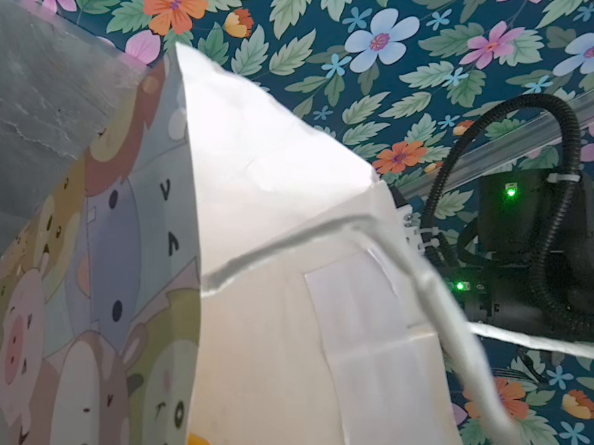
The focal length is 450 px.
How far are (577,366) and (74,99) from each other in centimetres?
77.0

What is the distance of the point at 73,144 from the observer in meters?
0.409

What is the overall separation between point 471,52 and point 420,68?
64mm

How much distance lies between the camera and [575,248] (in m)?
0.368

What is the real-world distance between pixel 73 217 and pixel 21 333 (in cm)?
6.0

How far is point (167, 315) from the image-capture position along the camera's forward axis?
9.8 centimetres

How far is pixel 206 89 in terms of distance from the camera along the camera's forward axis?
5.68 inches

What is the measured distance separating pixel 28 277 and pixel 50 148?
25.7 centimetres

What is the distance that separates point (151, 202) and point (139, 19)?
1.559ft

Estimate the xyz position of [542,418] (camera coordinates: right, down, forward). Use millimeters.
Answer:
(349, 280, 762)

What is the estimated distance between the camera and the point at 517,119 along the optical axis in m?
0.839

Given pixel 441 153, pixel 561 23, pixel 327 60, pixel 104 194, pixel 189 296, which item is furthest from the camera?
pixel 441 153

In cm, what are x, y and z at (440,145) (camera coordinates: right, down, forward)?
(22.2, -11.6, 85.9)

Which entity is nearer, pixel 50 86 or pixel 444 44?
pixel 50 86

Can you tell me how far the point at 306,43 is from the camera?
0.608 meters

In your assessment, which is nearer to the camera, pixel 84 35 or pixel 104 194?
pixel 104 194

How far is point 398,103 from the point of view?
2.442 feet

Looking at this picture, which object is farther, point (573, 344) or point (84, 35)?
point (84, 35)

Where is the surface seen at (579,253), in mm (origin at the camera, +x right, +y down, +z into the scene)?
(184, 23, 367)

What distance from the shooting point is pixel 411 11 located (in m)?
0.613

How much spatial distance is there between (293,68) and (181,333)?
1.915 feet

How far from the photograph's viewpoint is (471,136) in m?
0.439

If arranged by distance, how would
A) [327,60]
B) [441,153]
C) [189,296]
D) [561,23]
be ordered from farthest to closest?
[441,153], [561,23], [327,60], [189,296]
